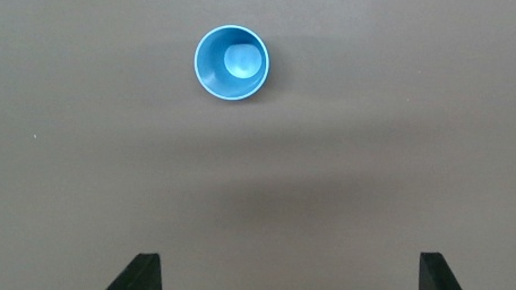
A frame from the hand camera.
1. How far does the hand need to go straight ahead to be even with the light-blue cup? [centimetres] Reply in plain English.
For the fingertips to be even with the light-blue cup, the arm must advance 39.8 centimeters.
2. L/R offset to the light-blue cup from the tips? [centimetres] Reply in plain English.
The horizontal offset in the image from the tool tip to the light-blue cup is 10.0 centimeters to the left.
3. Looking at the wrist feed, should the fingers be moved up or down to point at the light-blue cup? Reply in plain English.
Per the wrist feed, pointing the jaws at the light-blue cup needs a move up.
